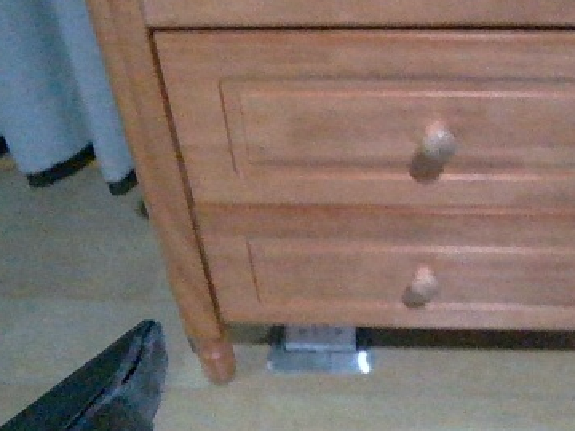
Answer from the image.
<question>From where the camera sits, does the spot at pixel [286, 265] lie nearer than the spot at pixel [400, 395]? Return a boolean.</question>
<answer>true</answer>
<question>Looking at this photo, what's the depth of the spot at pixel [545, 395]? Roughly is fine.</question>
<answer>~63 centimetres</answer>
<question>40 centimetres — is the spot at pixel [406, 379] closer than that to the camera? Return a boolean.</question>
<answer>false</answer>
